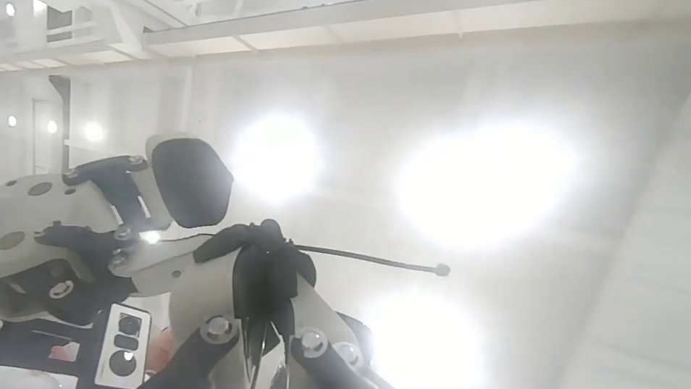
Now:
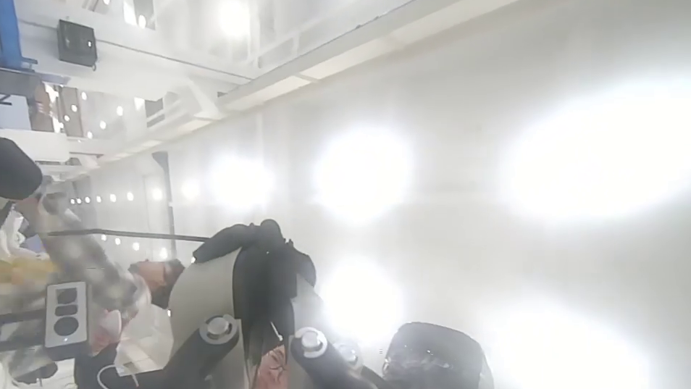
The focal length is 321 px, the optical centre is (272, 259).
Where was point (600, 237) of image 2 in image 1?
[457, 253]
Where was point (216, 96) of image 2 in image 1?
[141, 31]
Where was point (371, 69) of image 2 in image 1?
[309, 56]
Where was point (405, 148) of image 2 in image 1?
[326, 143]
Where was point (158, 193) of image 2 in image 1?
[52, 125]
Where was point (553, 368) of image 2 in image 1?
[405, 353]
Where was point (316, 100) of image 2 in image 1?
[251, 70]
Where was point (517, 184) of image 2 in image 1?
[408, 197]
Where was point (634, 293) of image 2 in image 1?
[469, 300]
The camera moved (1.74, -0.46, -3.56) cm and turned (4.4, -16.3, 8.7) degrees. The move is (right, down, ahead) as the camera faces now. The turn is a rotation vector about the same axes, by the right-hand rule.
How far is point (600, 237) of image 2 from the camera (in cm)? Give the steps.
Same point in image 1: (457, 253)
Lens distortion: small
Corrected for the turn = (457, 253) rotated by (-4.4, 16.3, -8.7) degrees = (604, 236)
Parallax in x = 604 - 600 = 4 px, too small to triangulate
Estimated depth ≈ 428.5 cm
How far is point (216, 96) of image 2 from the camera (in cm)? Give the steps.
Same point in image 1: (141, 31)
Lens distortion: small
Corrected for the turn = (141, 31) rotated by (-4.4, 16.3, -8.7) degrees = (216, 95)
Parallax in y = 95 - 96 = -1 px, too small to triangulate
Estimated depth ≈ 854.0 cm
